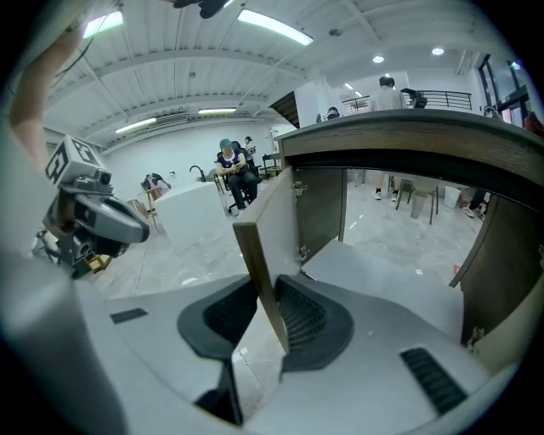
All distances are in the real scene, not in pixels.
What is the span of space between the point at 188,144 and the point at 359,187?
16.976 ft

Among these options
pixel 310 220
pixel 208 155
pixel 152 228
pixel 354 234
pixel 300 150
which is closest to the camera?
pixel 300 150

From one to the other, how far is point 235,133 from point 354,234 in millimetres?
5195

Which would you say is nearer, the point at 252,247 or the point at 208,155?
the point at 252,247

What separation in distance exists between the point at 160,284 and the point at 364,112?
4.854ft

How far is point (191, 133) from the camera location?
3668 mm

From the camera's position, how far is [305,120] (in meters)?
2.96

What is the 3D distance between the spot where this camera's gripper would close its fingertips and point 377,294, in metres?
0.53

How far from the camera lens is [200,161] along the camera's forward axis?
4.08 meters

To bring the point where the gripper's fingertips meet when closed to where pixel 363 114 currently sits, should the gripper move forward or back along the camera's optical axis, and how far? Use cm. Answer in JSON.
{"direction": "forward", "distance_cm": 5.7}

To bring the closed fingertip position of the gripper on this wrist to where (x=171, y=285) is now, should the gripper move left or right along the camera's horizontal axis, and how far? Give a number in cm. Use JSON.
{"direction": "left", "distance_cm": 78.1}

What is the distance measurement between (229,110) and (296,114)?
88.48 inches

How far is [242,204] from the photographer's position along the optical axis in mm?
1759

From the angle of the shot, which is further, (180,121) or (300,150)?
(180,121)

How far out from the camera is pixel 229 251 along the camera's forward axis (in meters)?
1.12

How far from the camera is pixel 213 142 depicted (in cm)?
413.9

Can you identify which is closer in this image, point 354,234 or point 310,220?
point 310,220

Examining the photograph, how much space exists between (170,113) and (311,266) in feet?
16.36

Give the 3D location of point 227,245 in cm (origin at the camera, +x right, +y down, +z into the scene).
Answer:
(-42.7, 31.2, 122.8)

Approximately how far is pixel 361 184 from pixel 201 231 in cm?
289.7

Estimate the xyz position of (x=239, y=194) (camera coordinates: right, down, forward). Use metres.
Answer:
(-0.424, -0.271, 1.722)

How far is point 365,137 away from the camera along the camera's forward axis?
0.18 metres

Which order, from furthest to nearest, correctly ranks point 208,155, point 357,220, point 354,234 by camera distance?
point 208,155 → point 357,220 → point 354,234

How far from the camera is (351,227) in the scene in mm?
1115

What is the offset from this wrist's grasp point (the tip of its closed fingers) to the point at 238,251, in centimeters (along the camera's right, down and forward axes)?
(-27.9, 28.3, 100.9)

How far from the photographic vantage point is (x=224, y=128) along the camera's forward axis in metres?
4.20

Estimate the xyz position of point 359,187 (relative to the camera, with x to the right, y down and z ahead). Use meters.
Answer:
(1.679, -0.502, 2.123)
